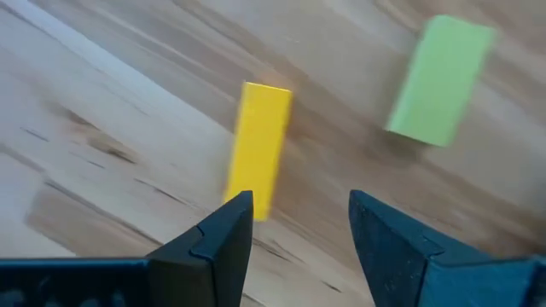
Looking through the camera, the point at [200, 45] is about 16 cm away.
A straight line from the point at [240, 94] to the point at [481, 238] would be 17 cm long.
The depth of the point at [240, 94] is 16 cm.
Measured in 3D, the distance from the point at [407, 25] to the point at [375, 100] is 4 cm.
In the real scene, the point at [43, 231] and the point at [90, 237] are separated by 3 cm, point to point.
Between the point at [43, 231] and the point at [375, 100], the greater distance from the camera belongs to the point at [43, 231].
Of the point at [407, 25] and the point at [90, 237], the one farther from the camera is the point at [90, 237].
